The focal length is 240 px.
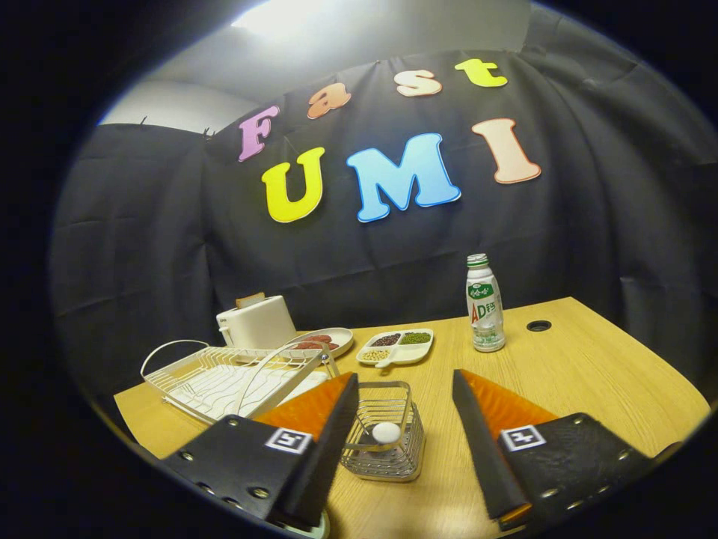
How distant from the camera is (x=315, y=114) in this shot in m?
0.87

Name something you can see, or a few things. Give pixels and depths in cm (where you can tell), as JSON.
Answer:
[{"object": "table", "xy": [597, 374], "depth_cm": 17.7}, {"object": "white egg", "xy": [386, 432]}]

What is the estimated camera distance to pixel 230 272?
101.0 centimetres

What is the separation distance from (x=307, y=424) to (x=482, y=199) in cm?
78.2

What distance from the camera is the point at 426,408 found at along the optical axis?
26.7cm

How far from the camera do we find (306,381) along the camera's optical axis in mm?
403

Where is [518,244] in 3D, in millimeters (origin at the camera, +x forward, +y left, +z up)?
(631, -481, 95)

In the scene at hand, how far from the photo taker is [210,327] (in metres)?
0.97

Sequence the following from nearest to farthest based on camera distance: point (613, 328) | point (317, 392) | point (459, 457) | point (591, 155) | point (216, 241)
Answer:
point (317, 392) < point (459, 457) < point (613, 328) < point (591, 155) < point (216, 241)

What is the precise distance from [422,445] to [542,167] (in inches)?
35.16

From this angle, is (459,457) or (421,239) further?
(421,239)

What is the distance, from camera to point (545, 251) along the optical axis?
1.955 feet

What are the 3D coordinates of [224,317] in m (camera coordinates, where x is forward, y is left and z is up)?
(0.562, 0.360, -0.135)

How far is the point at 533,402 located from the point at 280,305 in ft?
2.29

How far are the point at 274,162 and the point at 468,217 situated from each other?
83.7cm

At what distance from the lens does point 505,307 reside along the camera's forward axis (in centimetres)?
65.7

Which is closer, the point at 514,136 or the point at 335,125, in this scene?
the point at 514,136

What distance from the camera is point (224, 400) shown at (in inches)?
13.94
